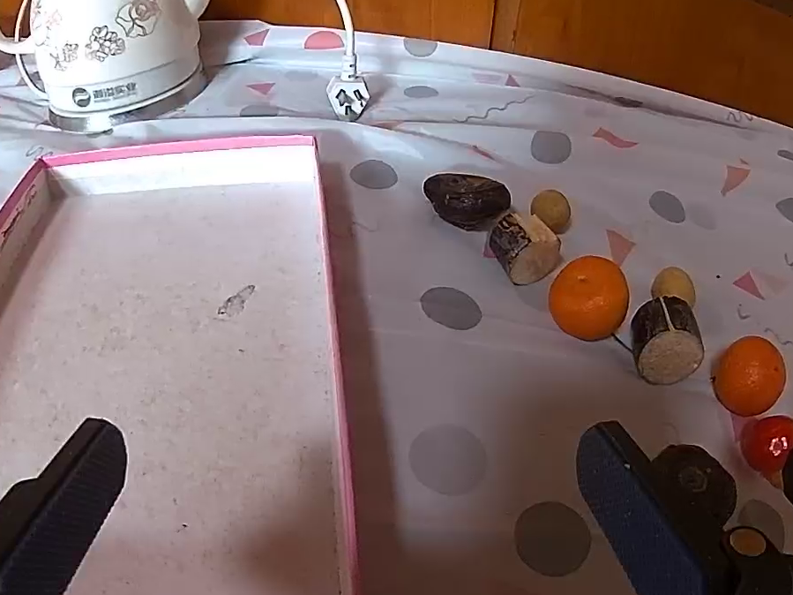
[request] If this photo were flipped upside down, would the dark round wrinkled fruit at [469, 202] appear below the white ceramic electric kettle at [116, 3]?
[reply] no
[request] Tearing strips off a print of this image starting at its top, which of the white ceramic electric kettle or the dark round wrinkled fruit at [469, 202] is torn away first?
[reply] the white ceramic electric kettle
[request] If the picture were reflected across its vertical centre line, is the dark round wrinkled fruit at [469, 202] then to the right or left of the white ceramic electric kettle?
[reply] left
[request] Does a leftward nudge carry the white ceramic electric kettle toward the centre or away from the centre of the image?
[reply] away from the centre
